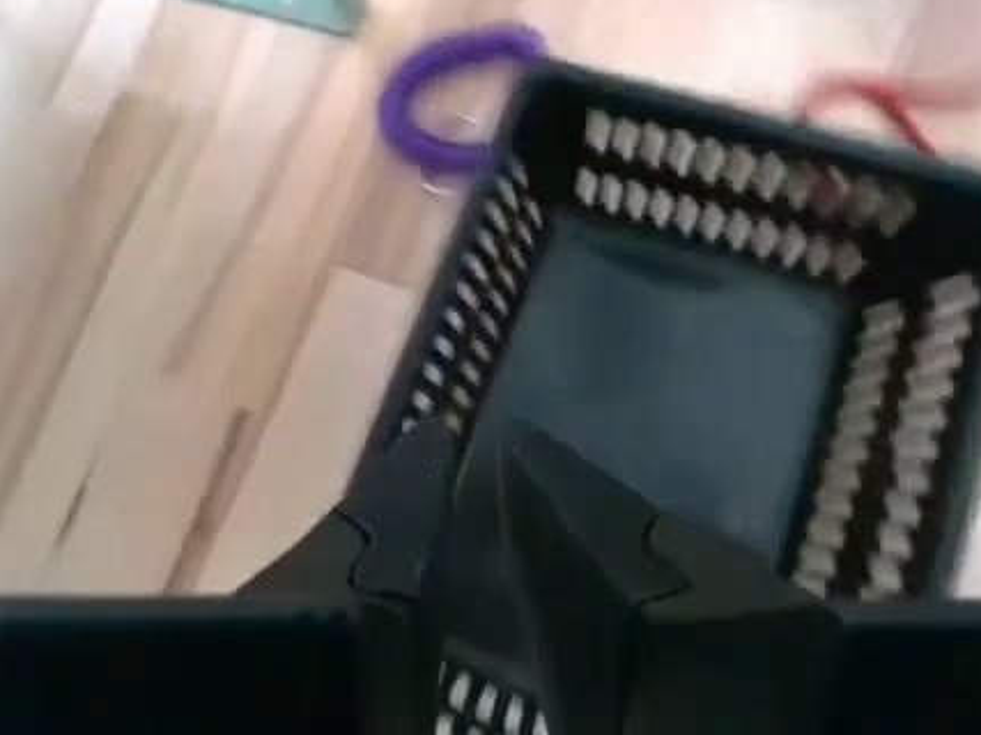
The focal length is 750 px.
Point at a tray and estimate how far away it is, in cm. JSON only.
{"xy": [727, 297], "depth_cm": 20.8}
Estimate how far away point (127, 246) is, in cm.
24.3
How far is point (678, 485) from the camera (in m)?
0.202
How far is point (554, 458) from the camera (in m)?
0.089
